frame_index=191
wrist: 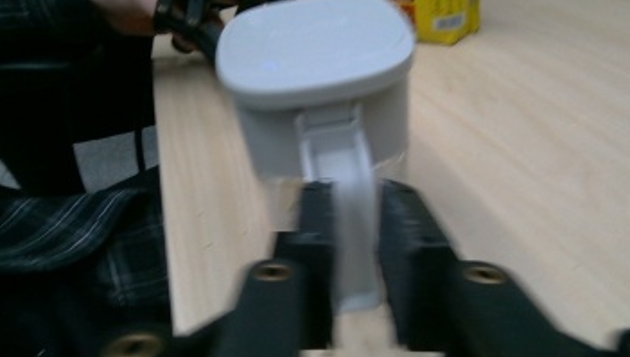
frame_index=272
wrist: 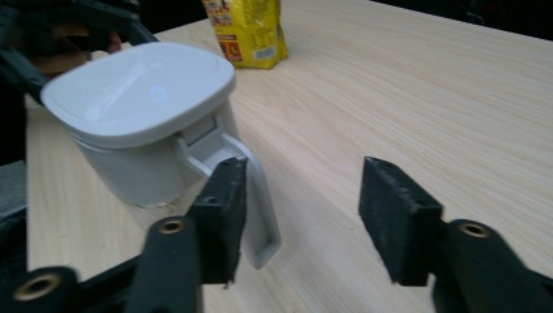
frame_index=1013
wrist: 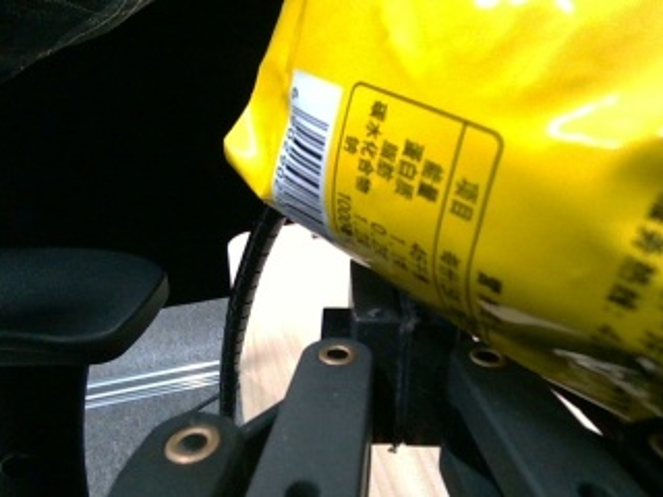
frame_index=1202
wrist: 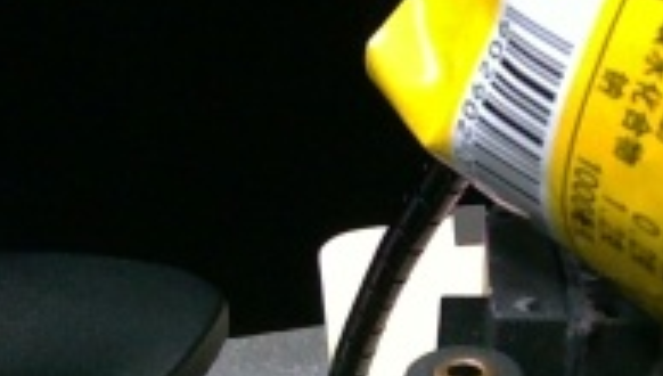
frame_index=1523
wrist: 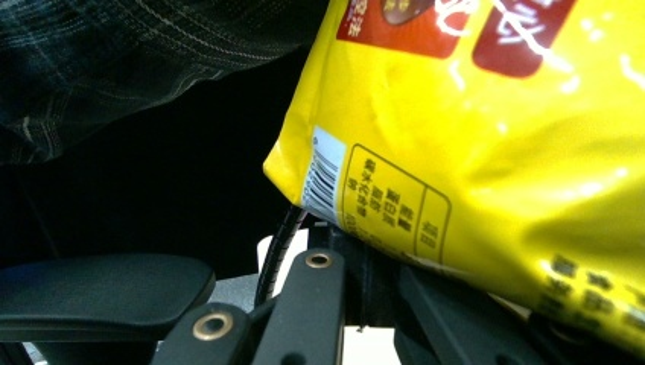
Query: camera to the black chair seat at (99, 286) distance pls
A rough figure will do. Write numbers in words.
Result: two hundred seventy-two millimetres
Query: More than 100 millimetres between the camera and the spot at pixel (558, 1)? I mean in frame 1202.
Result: nope
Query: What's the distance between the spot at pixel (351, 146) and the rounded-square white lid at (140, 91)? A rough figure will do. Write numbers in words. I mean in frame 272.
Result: one hundred eighty-four millimetres
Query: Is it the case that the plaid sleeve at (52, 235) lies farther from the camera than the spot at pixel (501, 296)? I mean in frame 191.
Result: yep
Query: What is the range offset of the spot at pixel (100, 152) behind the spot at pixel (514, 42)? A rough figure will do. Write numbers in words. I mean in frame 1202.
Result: nine hundred forty-five millimetres
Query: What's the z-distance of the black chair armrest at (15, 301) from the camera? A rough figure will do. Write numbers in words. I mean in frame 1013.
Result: two hundred forty-six millimetres
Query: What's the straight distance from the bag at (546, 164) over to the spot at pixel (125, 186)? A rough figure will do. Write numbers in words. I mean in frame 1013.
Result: nine hundred ninety-three millimetres
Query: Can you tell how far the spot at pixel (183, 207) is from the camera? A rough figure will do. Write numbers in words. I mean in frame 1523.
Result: one thousand one millimetres
